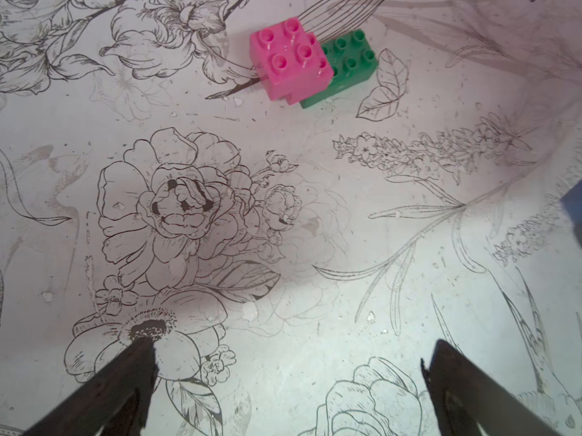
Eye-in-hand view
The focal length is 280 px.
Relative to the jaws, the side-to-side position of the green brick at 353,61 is 1.7 inches to the right.
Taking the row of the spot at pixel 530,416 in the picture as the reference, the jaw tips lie above it.
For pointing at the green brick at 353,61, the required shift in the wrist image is up.
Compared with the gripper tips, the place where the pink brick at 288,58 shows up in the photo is higher.
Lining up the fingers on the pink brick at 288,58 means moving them 0.1 inches to the left and 3.3 inches up.
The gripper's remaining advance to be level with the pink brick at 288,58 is 4.4 inches.
